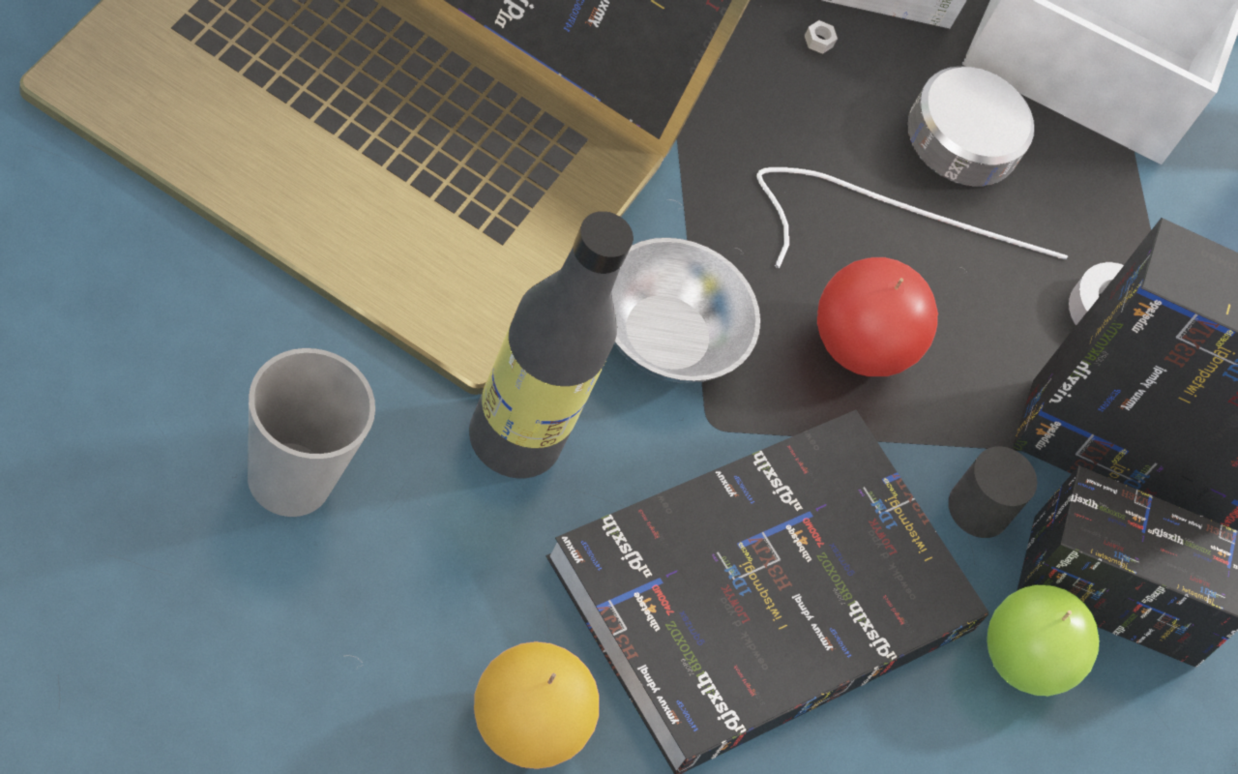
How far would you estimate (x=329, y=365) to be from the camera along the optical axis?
4.671ft

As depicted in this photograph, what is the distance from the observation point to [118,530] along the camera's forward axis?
1432 millimetres

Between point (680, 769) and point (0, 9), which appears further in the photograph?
point (0, 9)

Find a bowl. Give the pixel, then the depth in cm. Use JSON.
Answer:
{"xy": [683, 312], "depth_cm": 160.8}

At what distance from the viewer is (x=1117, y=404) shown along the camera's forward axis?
155.3cm

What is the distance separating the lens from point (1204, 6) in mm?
1799

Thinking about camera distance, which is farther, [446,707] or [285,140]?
[285,140]

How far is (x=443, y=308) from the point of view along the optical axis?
5.095ft

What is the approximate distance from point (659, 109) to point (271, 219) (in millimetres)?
274

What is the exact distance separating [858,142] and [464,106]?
28.6 centimetres

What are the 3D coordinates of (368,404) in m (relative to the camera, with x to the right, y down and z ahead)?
(-0.145, 0.010, 1.412)

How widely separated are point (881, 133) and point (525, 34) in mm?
269

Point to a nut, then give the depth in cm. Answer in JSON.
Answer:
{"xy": [823, 32], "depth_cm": 176.3}

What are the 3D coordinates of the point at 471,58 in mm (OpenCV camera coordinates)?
(-100, -223, 1660)

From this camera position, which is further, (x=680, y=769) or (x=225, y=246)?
(x=225, y=246)

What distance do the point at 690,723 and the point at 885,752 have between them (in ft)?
0.439

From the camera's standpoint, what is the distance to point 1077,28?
67.65 inches

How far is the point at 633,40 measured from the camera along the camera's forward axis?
5.309ft

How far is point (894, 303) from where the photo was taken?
1571 mm
